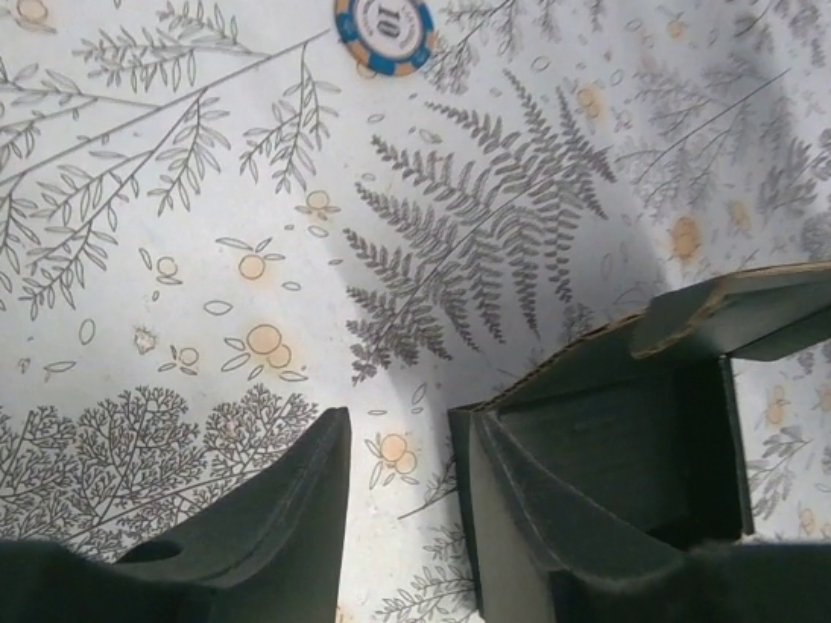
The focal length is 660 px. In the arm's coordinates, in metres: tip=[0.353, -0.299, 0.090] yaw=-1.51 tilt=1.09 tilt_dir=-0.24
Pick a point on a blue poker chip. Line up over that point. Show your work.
Blue poker chip: at (380, 11)
Where the gripper would land: (299, 425)
Gap right in the picture: about 0.024 m
Gap up in the picture: about 0.154 m
Picture right, in the arm's axes = (cos(yaw), sin(yaw)) = (cos(-1.51), sin(-1.51)) = (0.061, -0.998)
Picture up, in the arm's axes = (-sin(yaw), cos(yaw)) = (0.998, 0.061)
Move = gap right * picture right + gap up * picture up = 0.024 * (0.061, -0.998) + 0.154 * (0.998, 0.061) = (0.155, -0.015) m
New position = tip + move = (0.353, -0.299) + (0.155, -0.015) = (0.508, -0.314) m
Distance to move = sqrt(0.155^2 + (-0.015)^2) = 0.156 m
Lined up before moving (within 0.02 m)? 0.156 >= 0.02, so no
